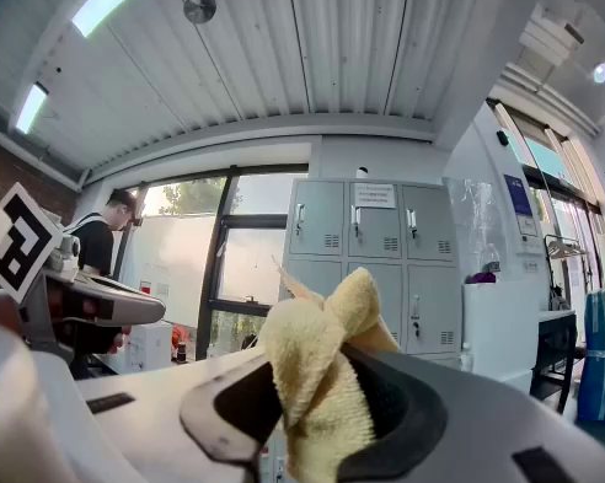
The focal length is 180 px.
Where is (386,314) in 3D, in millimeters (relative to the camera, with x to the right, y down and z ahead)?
(373, 324, 743)

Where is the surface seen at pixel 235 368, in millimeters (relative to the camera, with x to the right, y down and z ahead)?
(-30, 54, 69)

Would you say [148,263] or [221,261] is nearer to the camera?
[221,261]

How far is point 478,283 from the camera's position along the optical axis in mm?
647

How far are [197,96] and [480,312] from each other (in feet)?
8.833

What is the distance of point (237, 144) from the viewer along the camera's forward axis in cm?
182.3

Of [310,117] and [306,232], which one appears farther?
[310,117]

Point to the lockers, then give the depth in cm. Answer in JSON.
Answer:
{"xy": [374, 255], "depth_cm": 83.7}

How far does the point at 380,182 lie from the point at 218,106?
5.887 ft

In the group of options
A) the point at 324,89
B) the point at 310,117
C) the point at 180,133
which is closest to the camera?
the point at 324,89

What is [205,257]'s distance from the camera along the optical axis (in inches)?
70.68

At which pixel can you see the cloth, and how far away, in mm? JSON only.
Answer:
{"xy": [316, 391], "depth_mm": 69}

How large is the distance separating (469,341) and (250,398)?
1027mm

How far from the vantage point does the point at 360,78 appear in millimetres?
1240

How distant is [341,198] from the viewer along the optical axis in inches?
37.67

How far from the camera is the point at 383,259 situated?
0.822m

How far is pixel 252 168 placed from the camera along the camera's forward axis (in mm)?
2042

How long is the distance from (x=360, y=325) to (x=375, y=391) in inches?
1.60

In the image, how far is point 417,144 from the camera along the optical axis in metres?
1.524
